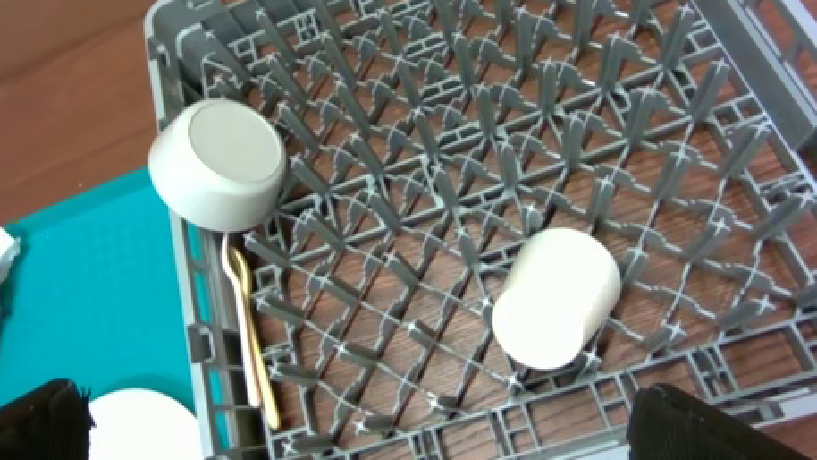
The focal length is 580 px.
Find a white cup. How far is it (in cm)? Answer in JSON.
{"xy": [560, 294], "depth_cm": 35.2}
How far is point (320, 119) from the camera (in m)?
0.570
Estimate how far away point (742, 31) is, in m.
0.447
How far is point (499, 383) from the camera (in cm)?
45.0
